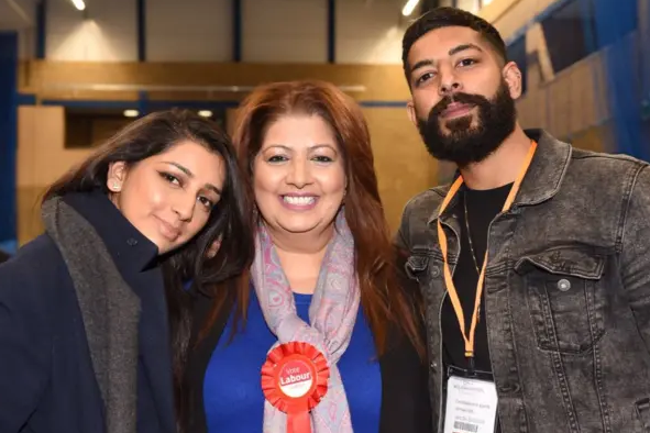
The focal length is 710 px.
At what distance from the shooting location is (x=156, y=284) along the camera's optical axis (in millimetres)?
1574

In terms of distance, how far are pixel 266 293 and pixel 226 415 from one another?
0.33 m

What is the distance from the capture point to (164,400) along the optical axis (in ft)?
4.99

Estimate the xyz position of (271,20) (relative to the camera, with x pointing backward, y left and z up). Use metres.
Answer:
(-7.90, 0.60, 2.19)

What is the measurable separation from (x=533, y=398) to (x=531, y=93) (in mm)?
3626

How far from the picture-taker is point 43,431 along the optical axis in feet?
4.39

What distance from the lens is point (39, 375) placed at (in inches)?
50.7

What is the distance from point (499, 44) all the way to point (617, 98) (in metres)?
1.96

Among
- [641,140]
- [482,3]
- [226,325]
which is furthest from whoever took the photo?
[482,3]

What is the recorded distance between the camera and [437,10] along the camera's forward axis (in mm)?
2016

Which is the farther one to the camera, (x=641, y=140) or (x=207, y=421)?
(x=641, y=140)

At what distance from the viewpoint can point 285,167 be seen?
74.6 inches

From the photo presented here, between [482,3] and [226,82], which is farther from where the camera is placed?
[226,82]

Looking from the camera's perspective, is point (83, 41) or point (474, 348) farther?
point (83, 41)

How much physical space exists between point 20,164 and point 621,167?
6462 millimetres

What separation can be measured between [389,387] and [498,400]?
278mm

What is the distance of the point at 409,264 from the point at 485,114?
0.46 metres

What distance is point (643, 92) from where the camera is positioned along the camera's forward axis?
3.45 metres

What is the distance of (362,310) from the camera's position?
1.92 meters

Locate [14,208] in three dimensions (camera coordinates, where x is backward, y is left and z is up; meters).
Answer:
(-6.98, 3.08, 0.08)

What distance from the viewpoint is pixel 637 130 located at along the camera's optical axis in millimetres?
3506

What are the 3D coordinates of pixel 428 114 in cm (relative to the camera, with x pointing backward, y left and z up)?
(-191, -28, 27)

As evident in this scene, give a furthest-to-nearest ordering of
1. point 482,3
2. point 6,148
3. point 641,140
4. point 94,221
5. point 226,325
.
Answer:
point 6,148 → point 482,3 → point 641,140 → point 226,325 → point 94,221
